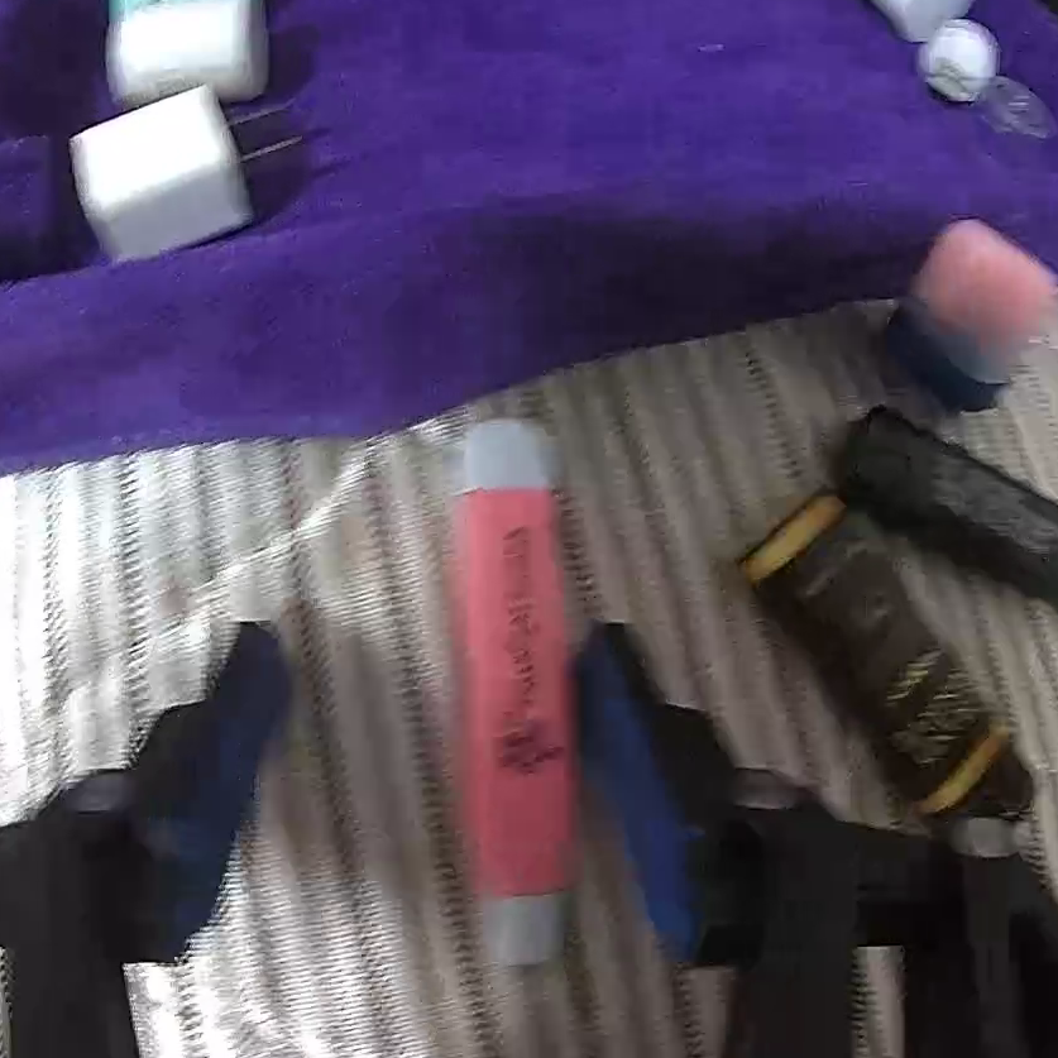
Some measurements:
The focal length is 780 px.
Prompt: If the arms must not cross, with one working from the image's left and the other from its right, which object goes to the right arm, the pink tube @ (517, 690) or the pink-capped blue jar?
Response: The pink-capped blue jar.

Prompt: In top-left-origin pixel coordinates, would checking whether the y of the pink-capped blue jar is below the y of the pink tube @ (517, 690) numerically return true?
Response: Yes.

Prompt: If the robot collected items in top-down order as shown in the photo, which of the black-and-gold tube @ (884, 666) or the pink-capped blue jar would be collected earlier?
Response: The pink-capped blue jar.

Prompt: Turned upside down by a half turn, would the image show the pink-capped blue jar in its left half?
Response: Yes.

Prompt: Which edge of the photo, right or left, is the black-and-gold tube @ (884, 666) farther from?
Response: Left.

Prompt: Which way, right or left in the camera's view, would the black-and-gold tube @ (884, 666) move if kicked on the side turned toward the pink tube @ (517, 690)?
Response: Right.

